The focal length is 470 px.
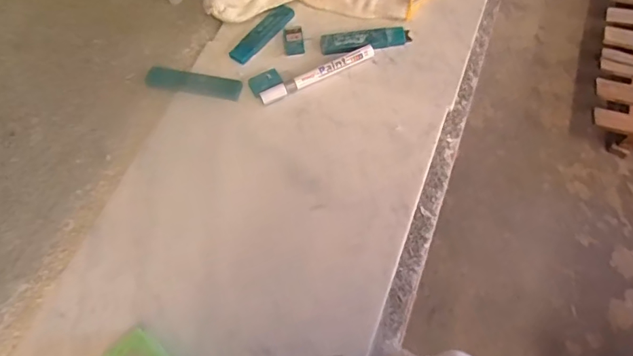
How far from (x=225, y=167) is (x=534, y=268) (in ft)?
3.296

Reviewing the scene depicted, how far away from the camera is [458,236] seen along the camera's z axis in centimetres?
130.5

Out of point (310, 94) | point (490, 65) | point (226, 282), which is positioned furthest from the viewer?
point (490, 65)

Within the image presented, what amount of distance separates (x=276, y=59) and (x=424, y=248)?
279 mm

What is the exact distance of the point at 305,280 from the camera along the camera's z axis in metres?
0.451

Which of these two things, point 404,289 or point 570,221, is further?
point 570,221

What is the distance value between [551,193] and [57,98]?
120.9 cm

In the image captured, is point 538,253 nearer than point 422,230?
No

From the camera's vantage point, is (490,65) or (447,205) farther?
(490,65)

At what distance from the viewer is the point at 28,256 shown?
483 mm

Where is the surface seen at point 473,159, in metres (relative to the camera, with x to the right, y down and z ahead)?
(0.455, -0.054, 1.374)

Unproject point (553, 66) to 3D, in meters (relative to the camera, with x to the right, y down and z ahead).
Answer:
(0.780, -0.365, 1.553)

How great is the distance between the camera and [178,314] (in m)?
0.438

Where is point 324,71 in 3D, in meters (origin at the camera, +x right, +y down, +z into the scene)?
(0.010, -0.122, 0.543)

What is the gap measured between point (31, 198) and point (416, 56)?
0.458 meters

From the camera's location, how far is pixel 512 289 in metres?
1.204

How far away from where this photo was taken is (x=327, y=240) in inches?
18.52

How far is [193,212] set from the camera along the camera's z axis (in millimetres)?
474

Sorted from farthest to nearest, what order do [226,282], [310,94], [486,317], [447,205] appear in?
[447,205]
[486,317]
[310,94]
[226,282]

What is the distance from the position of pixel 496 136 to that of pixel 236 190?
109.9 centimetres

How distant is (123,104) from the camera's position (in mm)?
554

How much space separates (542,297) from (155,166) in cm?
104.4

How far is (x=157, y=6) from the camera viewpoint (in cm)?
62.3
